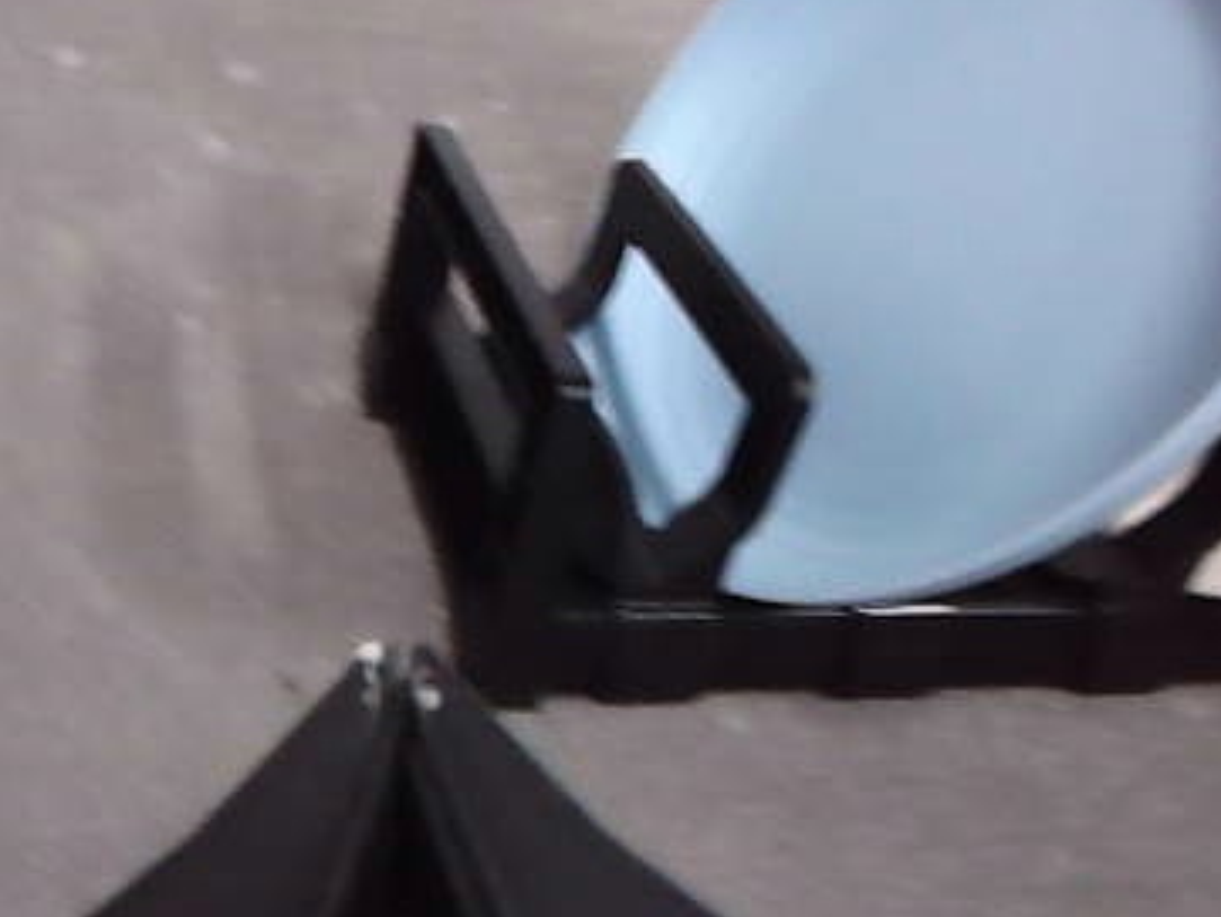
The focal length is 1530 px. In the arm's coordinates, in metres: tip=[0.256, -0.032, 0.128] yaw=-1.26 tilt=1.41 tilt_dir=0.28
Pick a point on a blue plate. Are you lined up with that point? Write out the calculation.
Blue plate: at (1036, 130)
Spot straight below the gripper: below the picture
Gap right in the picture ≈ 0.147 m
Gap up in the picture ≈ 0.229 m
Picture right, in the arm's axes = (cos(yaw), sin(yaw)) = (cos(-1.26), sin(-1.26)) = (0.306, -0.952)
Picture up, in the arm's axes = (-sin(yaw), cos(yaw)) = (0.952, 0.306)
Move = gap right × picture right + gap up × picture up = 0.147 × (0.306, -0.952) + 0.229 × (0.952, 0.306) = (0.263, -0.070) m
New position = tip + move = (0.256, -0.032) + (0.263, -0.070) = (0.519, -0.102) m
Distance to move = √(0.263² + (-0.070)²) = 0.272 m
Lined up (within 0.02 m)? 0.272 ≥ 0.02, so no
